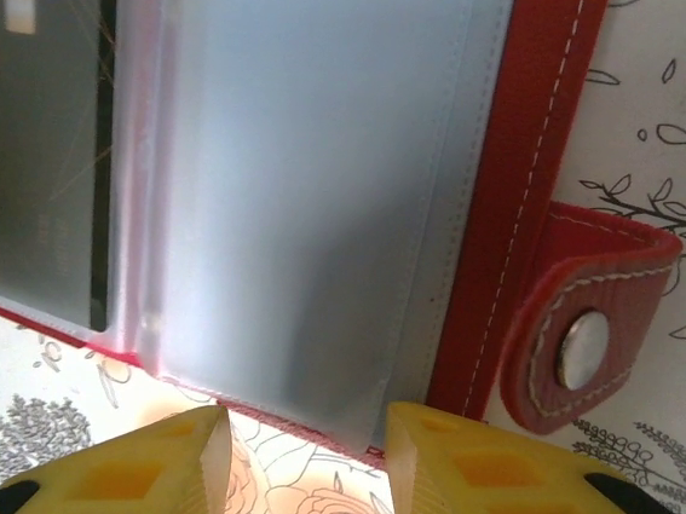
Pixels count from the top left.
- sideways offset of the wallet located at x=257, y=178 from fingertips: Left by 1.0 cm
- camera range to the wallet located at x=257, y=178: 9.6 cm
